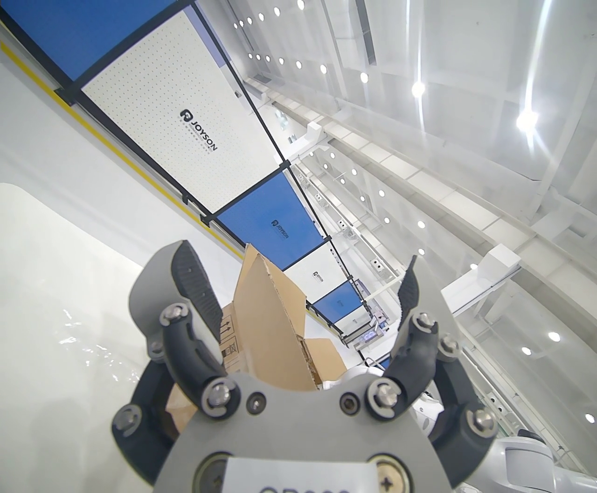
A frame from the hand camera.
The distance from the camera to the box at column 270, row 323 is 0.8 ft.
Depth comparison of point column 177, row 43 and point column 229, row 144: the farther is point column 229, row 144.
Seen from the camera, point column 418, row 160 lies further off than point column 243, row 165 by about 15.0 ft.
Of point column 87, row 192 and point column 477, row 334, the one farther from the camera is point column 477, row 334.
